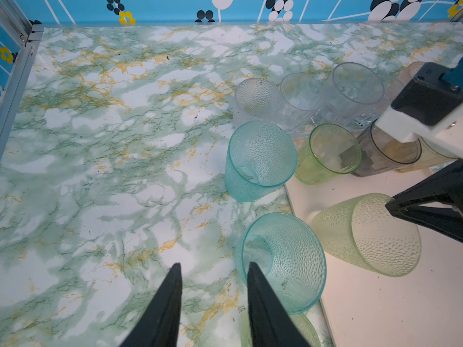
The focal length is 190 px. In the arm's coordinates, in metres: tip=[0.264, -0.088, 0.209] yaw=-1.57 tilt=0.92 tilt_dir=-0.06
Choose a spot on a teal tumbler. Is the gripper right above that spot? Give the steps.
Teal tumbler: pixel (262, 157)
Going straight down, the gripper lands at: (201, 266)
Gap right in the picture ~ 0.087 m
Gap up in the picture ~ 0.136 m
Picture right, in the arm's axes = (cos(yaw), sin(yaw)) = (cos(-1.57), sin(-1.57)) = (0.001, -1.000)
Picture up, in the arm's axes = (-sin(yaw), cos(yaw)) = (1.000, 0.001)
Move = gap right * picture right + gap up * picture up = 0.087 * (0.001, -1.000) + 0.136 * (1.000, 0.001) = (0.136, -0.087) m
Goal = tip + move = (0.264, -0.088) + (0.136, -0.087) = (0.400, -0.175) m
Distance to move = sqrt(0.136**2 + (-0.087)**2) = 0.161 m
Lined up (within 0.02 m)? 0.161 >= 0.02, so no
